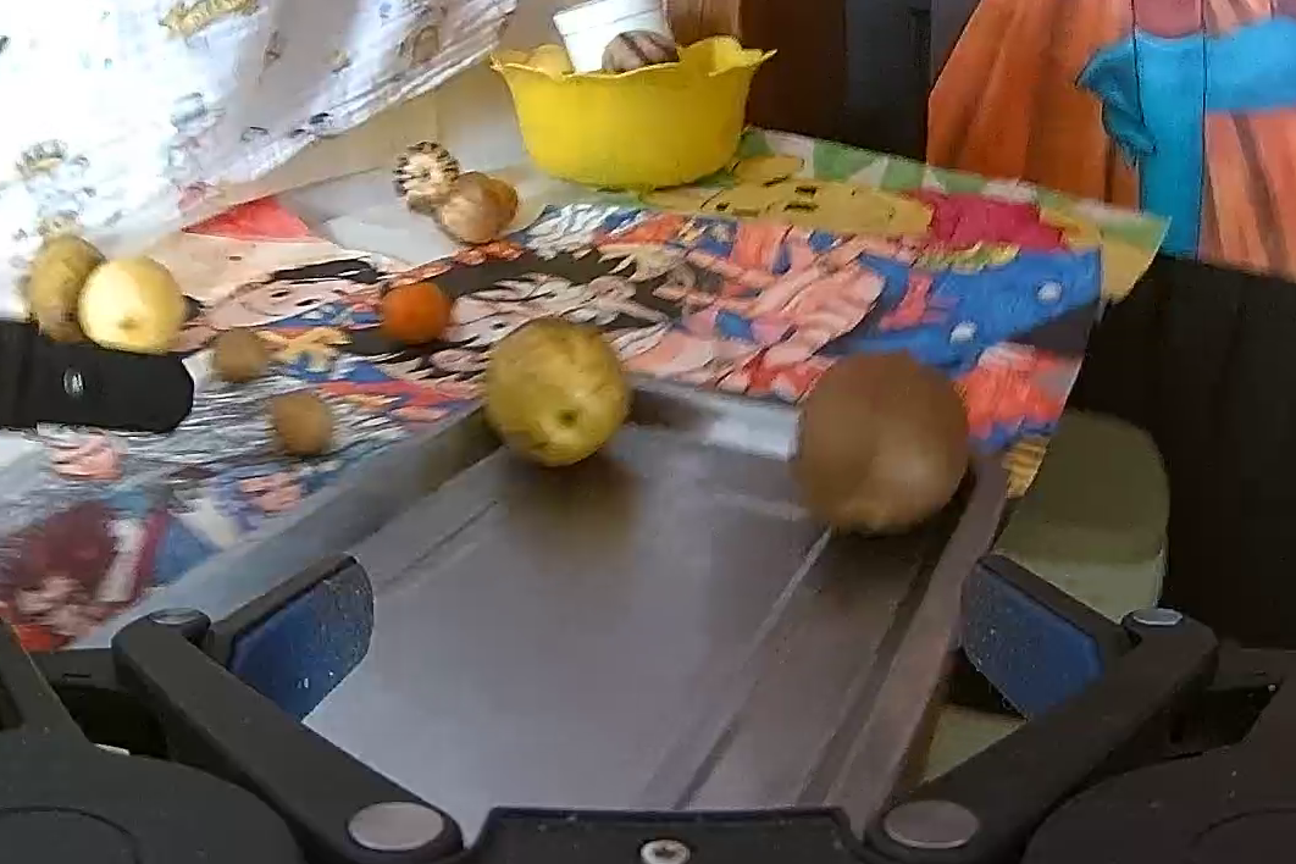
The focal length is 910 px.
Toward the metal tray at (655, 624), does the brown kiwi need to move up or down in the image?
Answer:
down
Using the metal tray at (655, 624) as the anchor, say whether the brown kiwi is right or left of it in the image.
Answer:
right
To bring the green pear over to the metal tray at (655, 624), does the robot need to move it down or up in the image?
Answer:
down
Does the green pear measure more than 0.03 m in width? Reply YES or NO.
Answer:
YES
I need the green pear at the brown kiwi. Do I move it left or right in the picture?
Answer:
right
